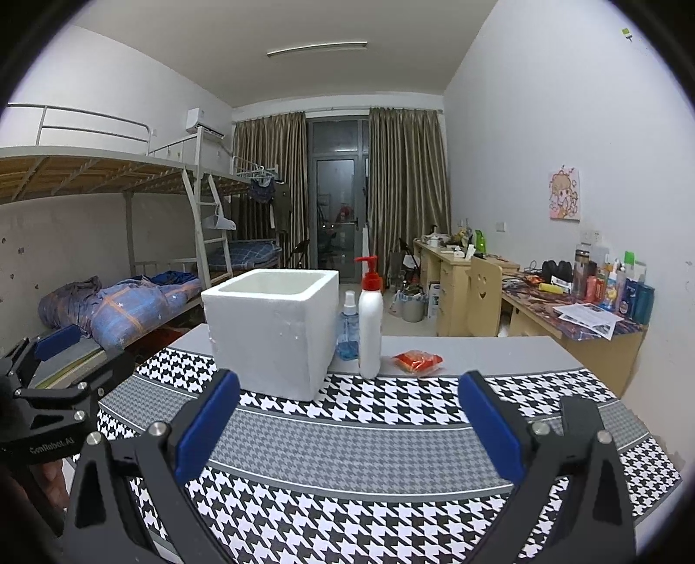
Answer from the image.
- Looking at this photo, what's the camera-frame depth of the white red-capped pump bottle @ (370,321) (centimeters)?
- That's 40.0 cm.
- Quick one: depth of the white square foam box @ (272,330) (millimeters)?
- The depth is 338 mm.
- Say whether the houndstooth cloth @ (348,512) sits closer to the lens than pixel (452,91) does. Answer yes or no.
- Yes
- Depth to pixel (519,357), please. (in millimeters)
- Somewhere near 460 mm.
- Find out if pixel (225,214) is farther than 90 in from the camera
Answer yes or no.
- Yes
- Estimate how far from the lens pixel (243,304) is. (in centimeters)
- Maybe 33.7 cm.
